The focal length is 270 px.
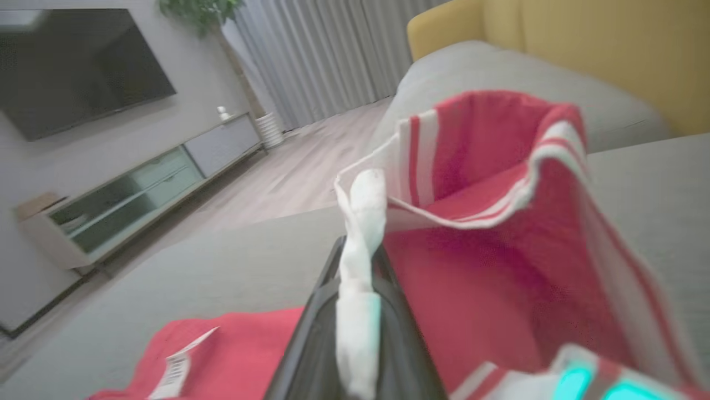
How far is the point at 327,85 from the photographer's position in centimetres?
349.4

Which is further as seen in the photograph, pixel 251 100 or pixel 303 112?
pixel 303 112

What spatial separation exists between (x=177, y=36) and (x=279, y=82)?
4.220ft

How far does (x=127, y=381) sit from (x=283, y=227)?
241mm

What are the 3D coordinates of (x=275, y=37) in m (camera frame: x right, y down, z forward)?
(-0.986, -2.273, 3.319)

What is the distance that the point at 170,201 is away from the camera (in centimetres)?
198.5

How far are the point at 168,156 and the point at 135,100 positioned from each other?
1.744 ft

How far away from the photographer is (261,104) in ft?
11.10

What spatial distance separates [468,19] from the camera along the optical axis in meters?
2.10

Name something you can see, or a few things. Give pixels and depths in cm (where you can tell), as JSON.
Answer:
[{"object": "white band", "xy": [360, 221]}, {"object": "low TV cabinet", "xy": [138, 188], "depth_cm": 186.4}]

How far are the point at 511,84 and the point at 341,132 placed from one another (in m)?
2.13

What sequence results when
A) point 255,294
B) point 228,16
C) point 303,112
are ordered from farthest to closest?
point 303,112
point 228,16
point 255,294

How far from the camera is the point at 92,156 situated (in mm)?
1779

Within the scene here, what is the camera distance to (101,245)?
1703mm

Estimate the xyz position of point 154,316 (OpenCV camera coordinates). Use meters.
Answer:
(-0.242, 0.114, 0.323)

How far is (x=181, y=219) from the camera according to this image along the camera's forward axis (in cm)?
211.0

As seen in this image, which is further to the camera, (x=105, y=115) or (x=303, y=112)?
(x=303, y=112)

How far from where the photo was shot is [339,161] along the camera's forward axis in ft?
6.22
